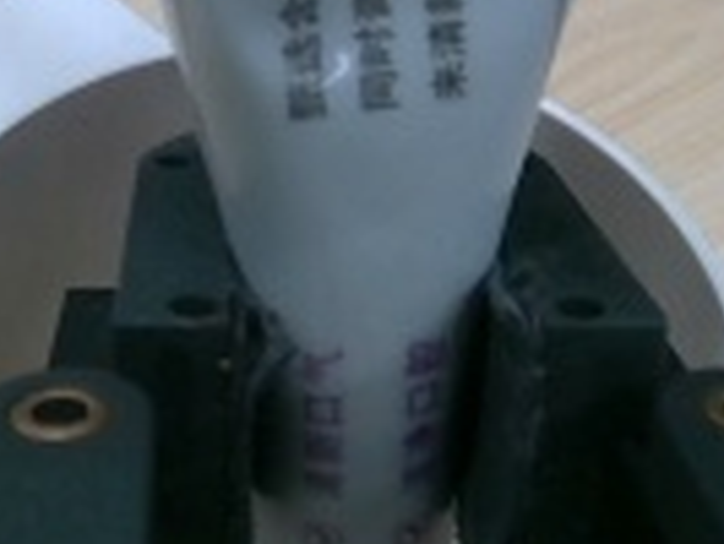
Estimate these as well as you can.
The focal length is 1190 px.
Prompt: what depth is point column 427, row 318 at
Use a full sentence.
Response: Along the camera's viewing axis, point column 427, row 318 is 8.0 cm out.

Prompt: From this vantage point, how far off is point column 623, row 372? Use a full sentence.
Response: Measured from the camera, point column 623, row 372 is 7.6 cm away.

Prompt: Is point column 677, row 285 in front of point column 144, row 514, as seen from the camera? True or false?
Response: False

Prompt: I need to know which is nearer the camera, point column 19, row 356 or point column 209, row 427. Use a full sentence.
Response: Comparing how far point column 19, row 356 and point column 209, row 427 are from the camera, the nearer is point column 209, row 427.

